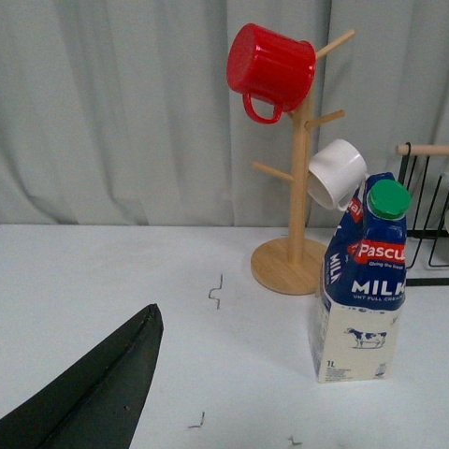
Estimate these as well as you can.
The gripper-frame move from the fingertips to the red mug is 1.1cm to the left, 2.8cm up and 30.8cm forward.
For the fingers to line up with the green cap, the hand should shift 7.9cm to the right.
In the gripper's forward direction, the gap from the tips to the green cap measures 17.8cm.
